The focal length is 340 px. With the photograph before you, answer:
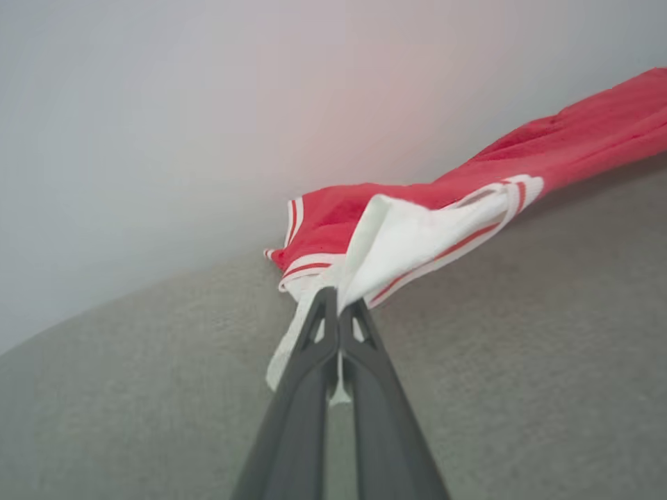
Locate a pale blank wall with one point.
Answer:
[110,104]

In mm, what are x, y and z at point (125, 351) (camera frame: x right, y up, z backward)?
(-139, -68, -229)

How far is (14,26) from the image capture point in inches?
8.70

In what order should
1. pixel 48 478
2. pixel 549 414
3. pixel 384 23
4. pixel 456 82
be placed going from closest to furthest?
pixel 549 414 → pixel 48 478 → pixel 384 23 → pixel 456 82

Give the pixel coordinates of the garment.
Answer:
(595, 132)

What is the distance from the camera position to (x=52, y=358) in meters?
0.239

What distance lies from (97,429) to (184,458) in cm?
6.3

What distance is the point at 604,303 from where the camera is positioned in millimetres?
184

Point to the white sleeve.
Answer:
[415,244]

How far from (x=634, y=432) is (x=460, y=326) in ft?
0.298

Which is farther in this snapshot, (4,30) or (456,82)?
(456,82)

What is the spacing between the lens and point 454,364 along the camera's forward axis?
0.182 meters

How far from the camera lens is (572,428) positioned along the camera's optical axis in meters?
0.154

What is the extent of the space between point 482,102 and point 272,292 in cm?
34.1

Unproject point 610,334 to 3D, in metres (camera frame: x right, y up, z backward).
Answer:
(0.149, -0.046, -0.174)

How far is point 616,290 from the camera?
18.7 cm

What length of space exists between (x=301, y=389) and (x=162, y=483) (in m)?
0.164

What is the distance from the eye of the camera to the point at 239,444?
7.04 inches

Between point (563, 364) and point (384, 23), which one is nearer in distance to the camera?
point (563, 364)

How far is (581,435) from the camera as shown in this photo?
0.497 feet
